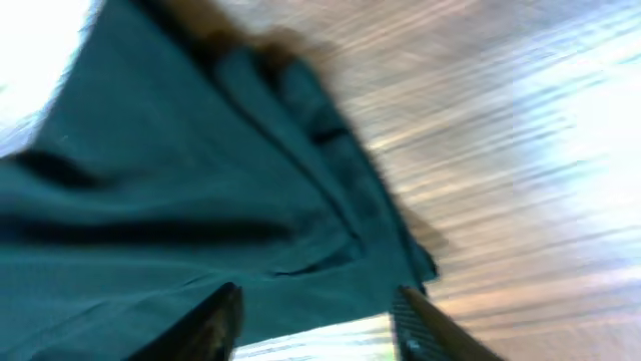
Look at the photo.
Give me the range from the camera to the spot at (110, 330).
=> Approximately 23.0 cm.
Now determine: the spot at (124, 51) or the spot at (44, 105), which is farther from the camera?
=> Farther: the spot at (44, 105)
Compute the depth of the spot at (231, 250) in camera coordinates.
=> Maybe 16.8 cm.
